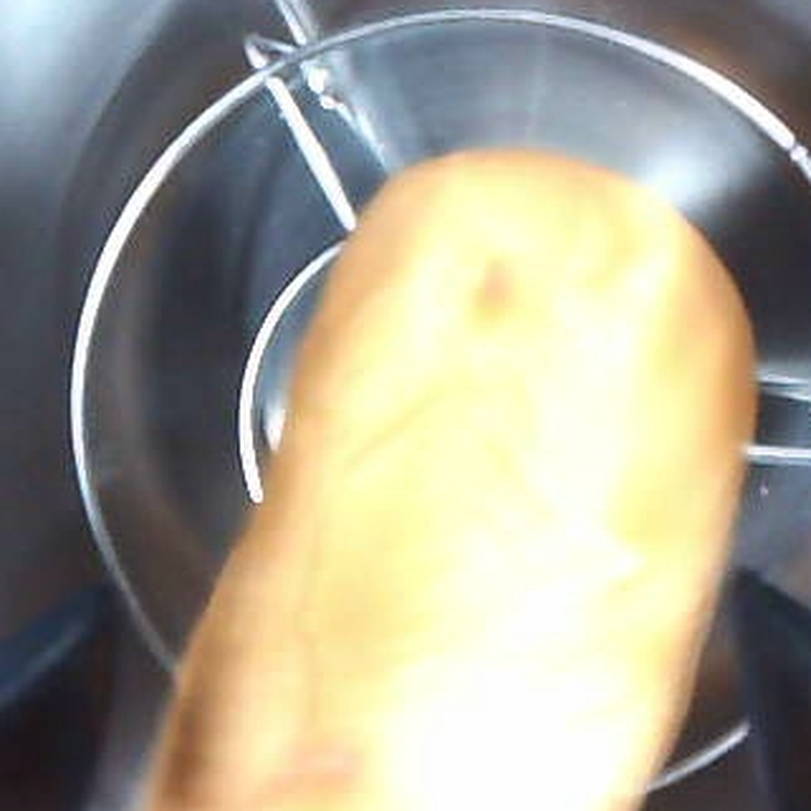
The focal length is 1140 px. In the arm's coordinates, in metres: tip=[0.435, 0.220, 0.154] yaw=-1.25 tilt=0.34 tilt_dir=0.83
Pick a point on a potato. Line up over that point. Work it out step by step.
Potato: pixel (468, 549)
Where the gripper would land: (433, 618)
Error right in the image ~ 0.005 m
Error up in the image ~ 0.013 m
Image right, in the arm's axes = (cos(yaw), sin(yaw)) = (cos(-1.25), sin(-1.25)) = (0.315, -0.949)
Image up, in the arm's axes = (-sin(yaw), cos(yaw)) = (0.949, 0.315)
Move = error right * image right + error up * image up = 0.005 * (0.315, -0.949) + 0.013 * (0.949, 0.315) = (0.014, -0.001) m
Target = tip + move = (0.435, 0.220) + (0.014, -0.001) = (0.449, 0.219) m
Distance to move = sqrt(0.014**2 + (-0.001)**2) = 0.014 m
Already lined up (within 0.02 m)? 0.014 < 0.02, so yes
